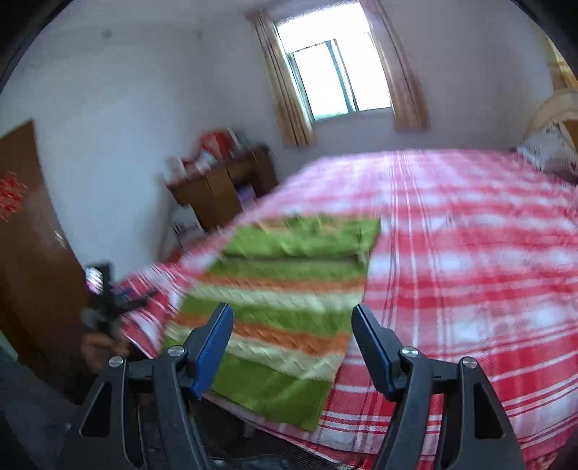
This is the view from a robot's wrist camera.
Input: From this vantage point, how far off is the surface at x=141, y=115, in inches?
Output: 61.5 in.
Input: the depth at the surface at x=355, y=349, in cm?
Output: 28.5 cm.
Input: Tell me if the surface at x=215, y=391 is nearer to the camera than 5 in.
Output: No.
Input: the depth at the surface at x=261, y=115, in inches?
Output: 91.8 in.
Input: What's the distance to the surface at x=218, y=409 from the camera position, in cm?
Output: 28.6 cm.
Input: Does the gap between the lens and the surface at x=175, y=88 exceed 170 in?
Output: No.
